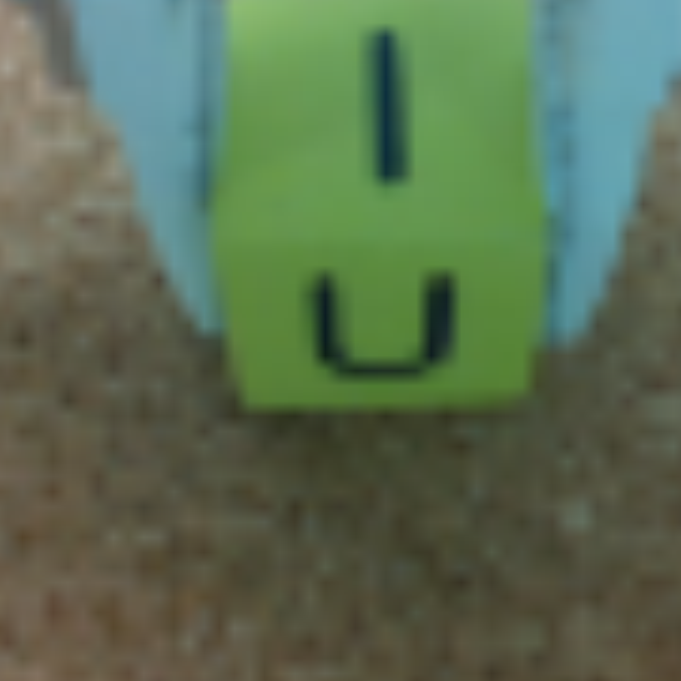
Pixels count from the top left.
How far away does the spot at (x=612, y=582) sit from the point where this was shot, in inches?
Estimated at 7.7 in.
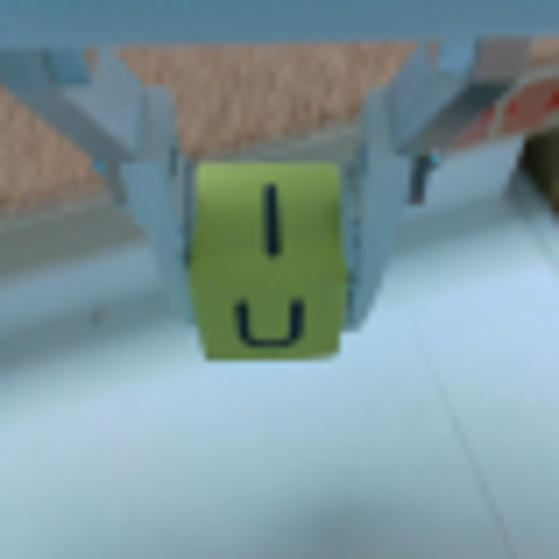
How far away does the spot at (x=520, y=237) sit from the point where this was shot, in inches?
Estimated at 13.8 in.
